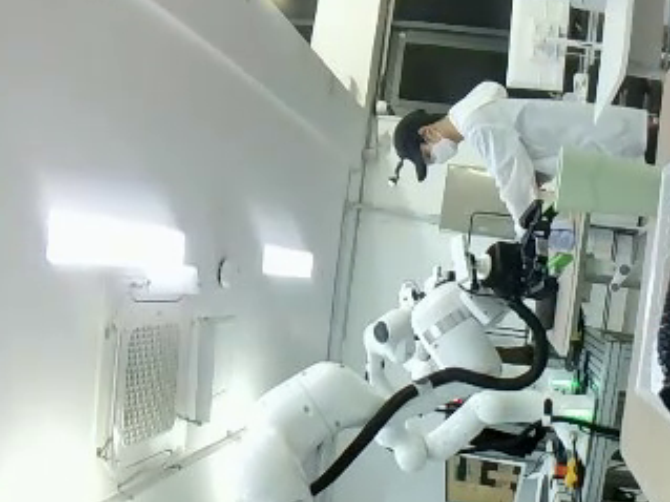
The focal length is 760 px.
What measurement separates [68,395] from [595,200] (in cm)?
228.4

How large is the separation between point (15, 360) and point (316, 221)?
3.219 metres

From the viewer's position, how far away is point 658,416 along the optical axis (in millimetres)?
861

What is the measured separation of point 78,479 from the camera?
8.972ft

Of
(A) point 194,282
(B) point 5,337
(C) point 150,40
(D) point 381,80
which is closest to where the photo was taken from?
(B) point 5,337

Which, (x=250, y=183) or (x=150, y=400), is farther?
(x=250, y=183)

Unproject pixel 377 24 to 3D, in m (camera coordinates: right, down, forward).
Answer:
(0.292, -1.800, 5.839)

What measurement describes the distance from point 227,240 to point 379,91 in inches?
96.06

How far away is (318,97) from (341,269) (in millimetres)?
1282

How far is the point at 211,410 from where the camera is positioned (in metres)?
3.908

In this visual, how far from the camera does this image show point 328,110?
5480 millimetres

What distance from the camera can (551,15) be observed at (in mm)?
4722

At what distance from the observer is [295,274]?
512.2cm

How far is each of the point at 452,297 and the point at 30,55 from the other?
1.842 metres

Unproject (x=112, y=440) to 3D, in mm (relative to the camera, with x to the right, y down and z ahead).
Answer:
(-928, 744, 2960)

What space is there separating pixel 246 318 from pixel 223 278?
0.414 meters

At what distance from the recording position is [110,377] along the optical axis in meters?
2.971

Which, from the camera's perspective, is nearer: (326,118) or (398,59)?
(326,118)

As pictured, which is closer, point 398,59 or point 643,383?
point 643,383

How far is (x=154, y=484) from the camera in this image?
10.865 feet

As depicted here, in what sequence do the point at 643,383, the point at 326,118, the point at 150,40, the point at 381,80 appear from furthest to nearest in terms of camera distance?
the point at 381,80 > the point at 326,118 > the point at 150,40 > the point at 643,383

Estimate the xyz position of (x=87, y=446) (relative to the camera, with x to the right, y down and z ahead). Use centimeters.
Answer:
(-98.7, 73.0, 280.4)

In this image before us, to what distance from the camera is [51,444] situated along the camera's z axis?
101.75 inches
